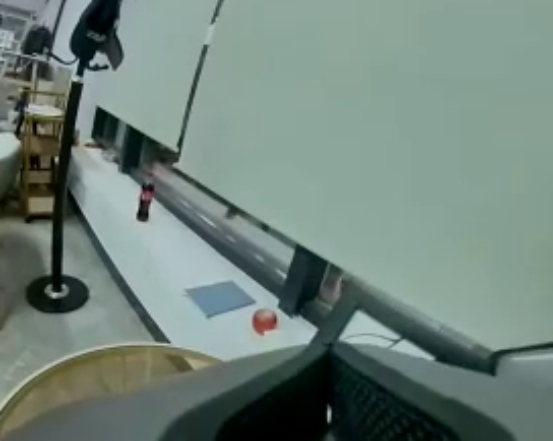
Q1. Camera distance of the coat stand near (x=66, y=165)? Tell me briefly.
A1. Somewhere near 1.18 metres.

Q2. Camera distance of pixel (x=192, y=153)? Tell me briefly.
A2. Somewhere near 1.39 metres.

Q3. Camera distance of pixel (x=212, y=151)? Tell me briefly.
A3. Somewhere near 1.28 metres.

Q4. Camera distance of pixel (x=362, y=204)? Tell me briefly.
A4. Somewhere near 0.83 metres.

Q5. Camera distance of pixel (x=214, y=153)? Tell me briefly.
A5. Somewhere near 1.27 metres.

Q6. Camera distance of pixel (x=212, y=236)? Tell me briefly.
A6. Somewhere near 1.47 metres.

Q7. what is distance of pixel (x=421, y=183) to the camera
Tell me briefly.
A7. About 0.71 metres.

